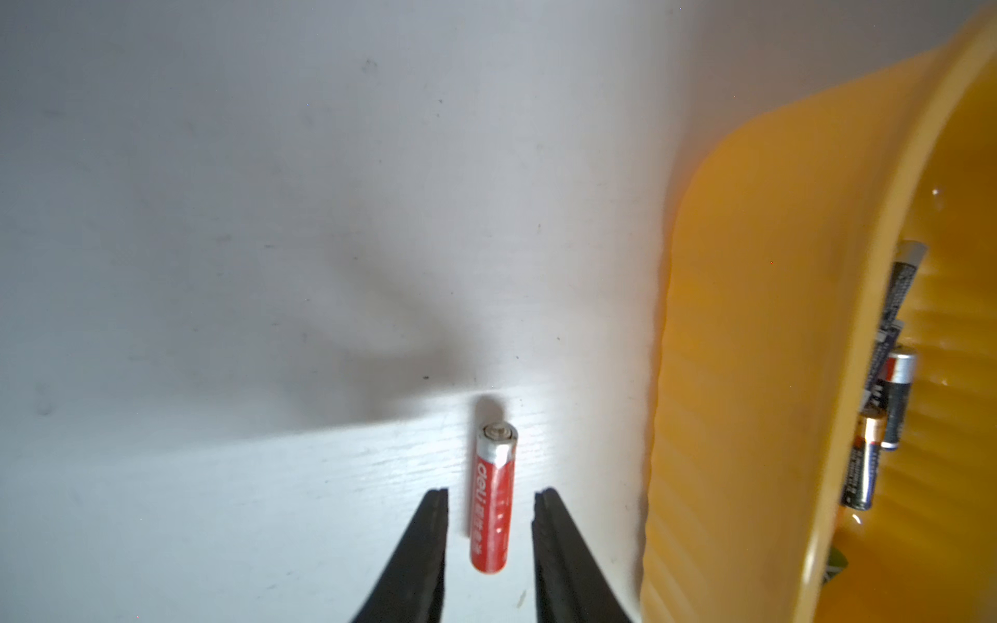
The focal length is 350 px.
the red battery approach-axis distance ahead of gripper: 1.2 cm
